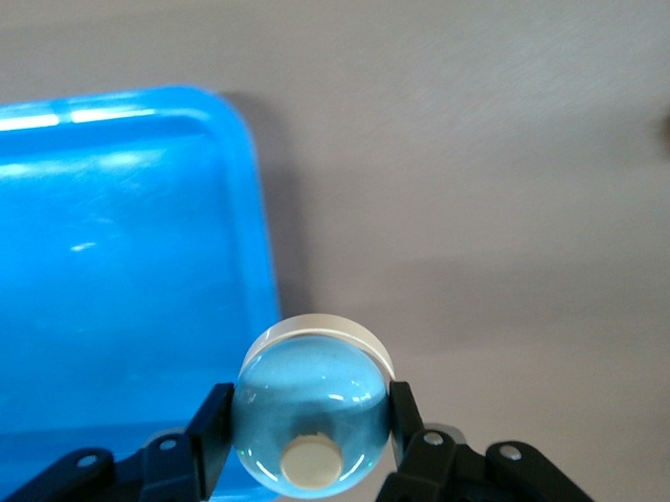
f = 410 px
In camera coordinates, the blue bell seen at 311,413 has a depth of 12.8 centimeters.
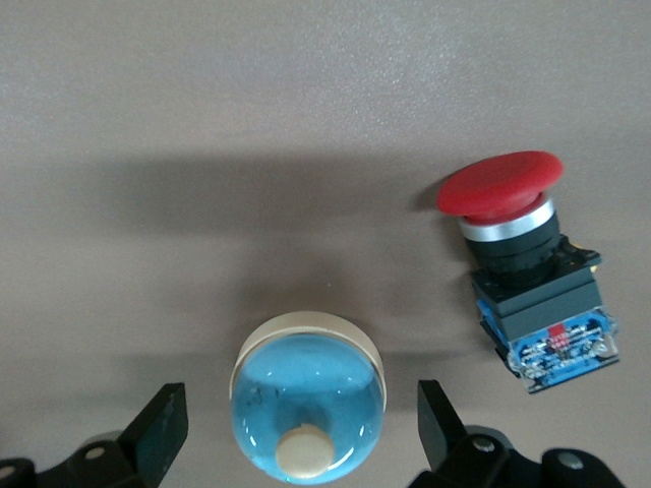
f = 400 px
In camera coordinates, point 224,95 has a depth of 13.6 centimeters.
